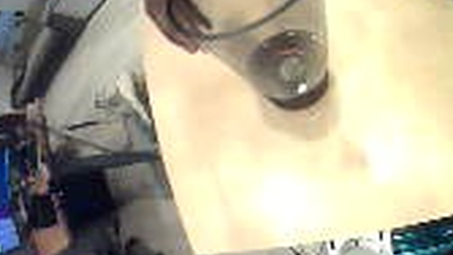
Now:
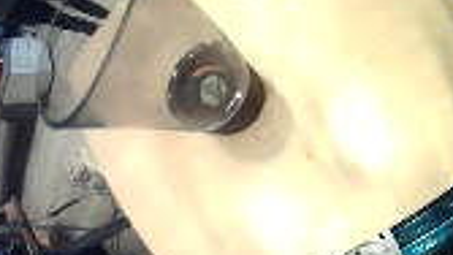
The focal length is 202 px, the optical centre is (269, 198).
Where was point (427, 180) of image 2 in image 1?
[431, 204]
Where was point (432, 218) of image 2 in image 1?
[424, 240]
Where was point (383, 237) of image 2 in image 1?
[382, 238]
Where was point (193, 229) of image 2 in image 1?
[217, 177]
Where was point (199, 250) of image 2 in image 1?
[214, 198]
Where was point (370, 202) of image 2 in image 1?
[378, 204]
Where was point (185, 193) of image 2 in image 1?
[222, 143]
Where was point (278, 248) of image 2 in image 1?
[286, 217]
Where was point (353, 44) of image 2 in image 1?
[410, 70]
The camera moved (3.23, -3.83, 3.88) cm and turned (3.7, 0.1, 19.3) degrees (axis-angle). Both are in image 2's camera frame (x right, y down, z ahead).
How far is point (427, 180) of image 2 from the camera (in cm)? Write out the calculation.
Match in image 1: (431, 204)
Lens distortion: too large to triangulate
Depth by eye ≈ 27.4 cm
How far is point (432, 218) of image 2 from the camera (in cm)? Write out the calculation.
Match in image 1: (424, 240)
Lens distortion: too large to triangulate
Depth by eye ≈ 33.6 cm
